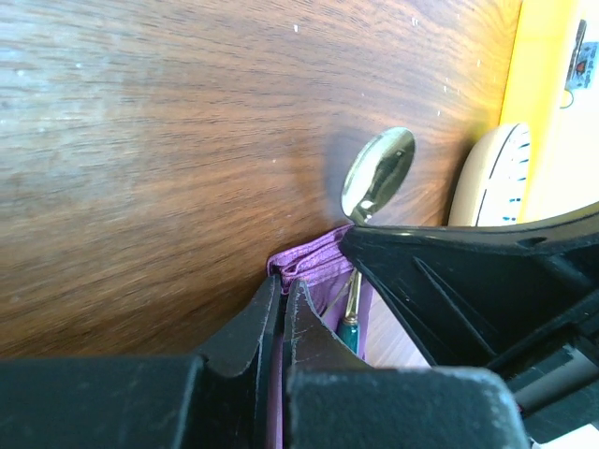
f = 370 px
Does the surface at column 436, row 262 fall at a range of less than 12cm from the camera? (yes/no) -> no
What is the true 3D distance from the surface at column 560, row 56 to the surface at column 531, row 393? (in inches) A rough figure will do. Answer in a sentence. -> Measured point to point, the surface at column 560, row 56 and the surface at column 531, row 393 are 18in apart.
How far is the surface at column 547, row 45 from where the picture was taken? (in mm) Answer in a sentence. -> The z-distance from the camera to the surface at column 547, row 45 is 431mm.
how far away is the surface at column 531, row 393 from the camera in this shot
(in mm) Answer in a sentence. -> Along the camera's viewing axis, the surface at column 531, row 393 is 124mm out.
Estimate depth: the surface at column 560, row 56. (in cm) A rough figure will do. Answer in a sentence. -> The z-distance from the camera to the surface at column 560, row 56 is 42cm.
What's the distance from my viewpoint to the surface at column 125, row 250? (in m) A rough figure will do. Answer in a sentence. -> The estimated depth of the surface at column 125, row 250 from the camera is 0.10m.
